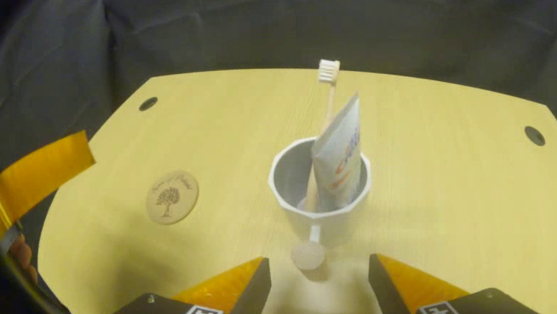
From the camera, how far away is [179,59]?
0.629 m

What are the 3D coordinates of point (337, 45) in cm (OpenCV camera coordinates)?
(12.0, -28.0, 44.3)

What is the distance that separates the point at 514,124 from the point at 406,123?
24.7 cm

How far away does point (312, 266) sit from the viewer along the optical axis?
0.127 m

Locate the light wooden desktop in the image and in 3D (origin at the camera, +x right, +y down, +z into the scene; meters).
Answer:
[469, 213], at (0.227, 0.081, 0.201)

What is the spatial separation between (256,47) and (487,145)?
55.9cm

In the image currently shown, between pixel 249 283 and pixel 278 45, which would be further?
pixel 278 45

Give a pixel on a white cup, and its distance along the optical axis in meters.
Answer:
(330, 215), 0.152 meters

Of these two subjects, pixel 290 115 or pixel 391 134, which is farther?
pixel 290 115

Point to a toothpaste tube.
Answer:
(339, 159)

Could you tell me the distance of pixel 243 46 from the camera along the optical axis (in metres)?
0.534

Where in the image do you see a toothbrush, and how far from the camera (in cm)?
(328, 72), 16.1 cm

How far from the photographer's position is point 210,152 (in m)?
0.354

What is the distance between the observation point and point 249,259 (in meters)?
0.232

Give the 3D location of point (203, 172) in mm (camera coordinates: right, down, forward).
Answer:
(-112, 26, 328)

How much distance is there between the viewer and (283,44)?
1.612 feet

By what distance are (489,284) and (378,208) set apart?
183mm

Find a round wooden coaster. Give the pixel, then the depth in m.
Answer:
[172,197], 0.300 m

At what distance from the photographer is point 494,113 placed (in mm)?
289

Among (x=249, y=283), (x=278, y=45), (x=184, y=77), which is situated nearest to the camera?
(x=249, y=283)

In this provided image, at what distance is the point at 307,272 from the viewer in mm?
139

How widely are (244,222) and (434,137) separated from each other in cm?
30.3
